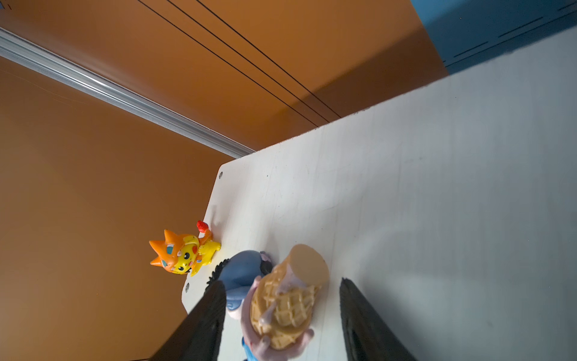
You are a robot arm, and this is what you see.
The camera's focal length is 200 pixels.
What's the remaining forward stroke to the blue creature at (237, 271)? 1.4 inches
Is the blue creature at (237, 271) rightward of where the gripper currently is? No
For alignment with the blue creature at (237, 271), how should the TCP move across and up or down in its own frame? 1.2 inches left / 1.3 inches down
